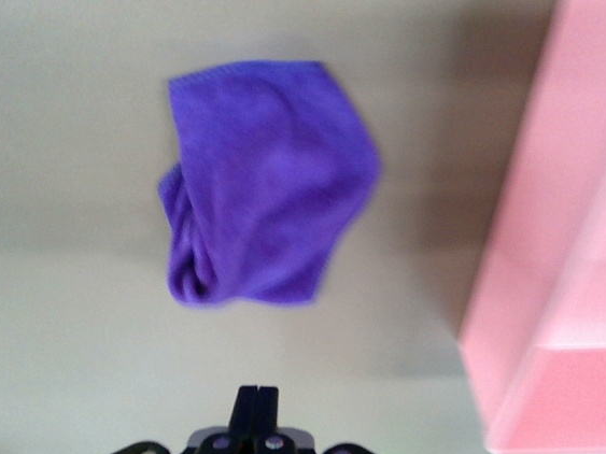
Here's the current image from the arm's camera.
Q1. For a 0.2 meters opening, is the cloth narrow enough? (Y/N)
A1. Y

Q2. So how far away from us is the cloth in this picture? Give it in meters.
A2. Approximately 0.27 meters

